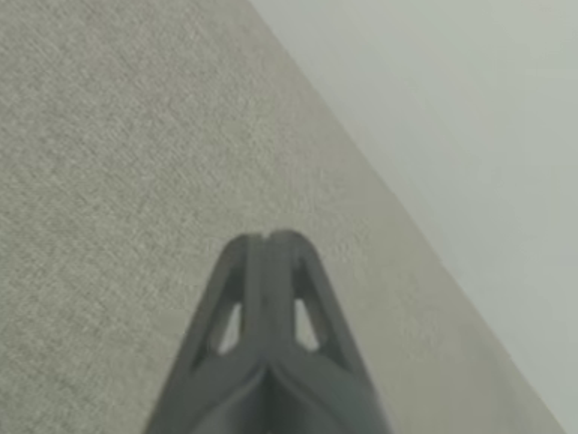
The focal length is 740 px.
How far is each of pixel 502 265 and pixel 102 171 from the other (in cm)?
63.3

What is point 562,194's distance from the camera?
737 millimetres

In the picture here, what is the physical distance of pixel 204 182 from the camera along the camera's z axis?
29.7 centimetres

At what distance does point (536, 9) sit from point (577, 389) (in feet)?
1.699

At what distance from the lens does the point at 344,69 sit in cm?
67.3

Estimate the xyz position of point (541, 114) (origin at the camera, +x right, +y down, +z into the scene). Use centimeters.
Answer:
(23.5, -9.6, 68.1)

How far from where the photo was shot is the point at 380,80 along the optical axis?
676mm

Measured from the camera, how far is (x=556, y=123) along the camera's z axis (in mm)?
686

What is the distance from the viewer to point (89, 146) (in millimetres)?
248

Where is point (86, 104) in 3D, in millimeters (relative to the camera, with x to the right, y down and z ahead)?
(-70, -39, 255)

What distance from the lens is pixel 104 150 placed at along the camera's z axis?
0.254 meters

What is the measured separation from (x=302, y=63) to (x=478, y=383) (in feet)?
1.093

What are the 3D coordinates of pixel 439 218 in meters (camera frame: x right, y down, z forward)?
(0.157, 0.001, 0.771)

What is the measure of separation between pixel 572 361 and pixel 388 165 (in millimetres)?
366

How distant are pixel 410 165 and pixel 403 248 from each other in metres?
0.277

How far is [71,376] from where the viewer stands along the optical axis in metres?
0.207

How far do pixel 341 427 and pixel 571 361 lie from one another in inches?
35.34

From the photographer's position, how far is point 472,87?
0.672 meters
